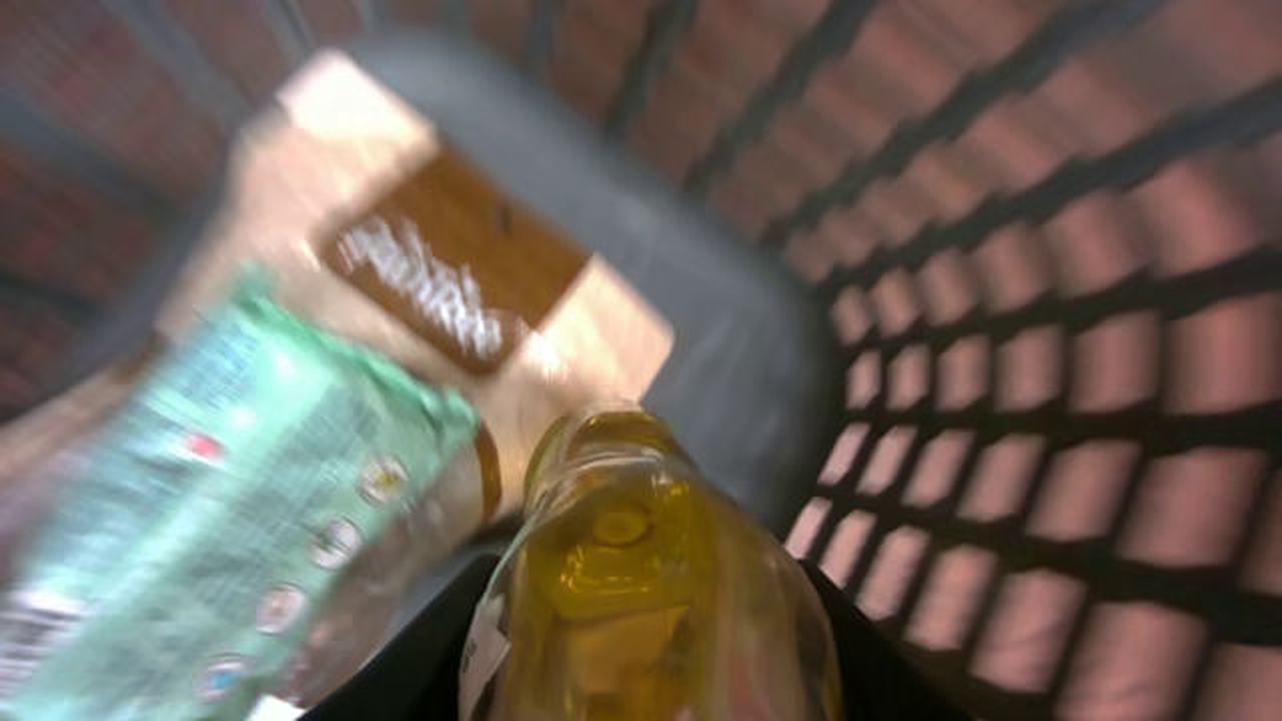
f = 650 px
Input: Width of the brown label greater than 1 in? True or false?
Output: True.
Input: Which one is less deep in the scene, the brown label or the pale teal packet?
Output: pale teal packet
